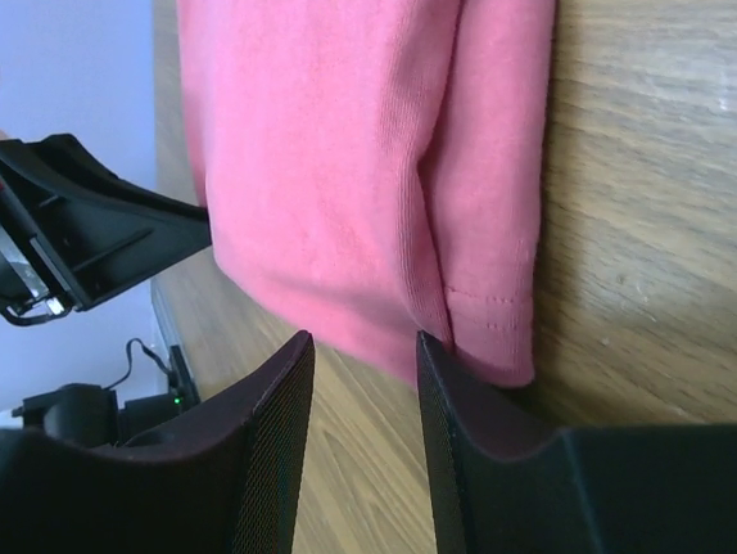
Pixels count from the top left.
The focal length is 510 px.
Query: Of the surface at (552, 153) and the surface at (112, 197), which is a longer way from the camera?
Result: the surface at (112, 197)
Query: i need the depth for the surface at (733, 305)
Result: 81 millimeters
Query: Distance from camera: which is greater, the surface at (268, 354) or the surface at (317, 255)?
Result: the surface at (268, 354)
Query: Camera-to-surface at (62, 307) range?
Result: 289 millimeters
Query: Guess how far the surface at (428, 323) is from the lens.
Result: 133 millimeters
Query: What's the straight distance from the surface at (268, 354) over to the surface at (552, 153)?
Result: 230 millimeters
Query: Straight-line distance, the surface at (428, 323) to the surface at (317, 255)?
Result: 53 millimeters
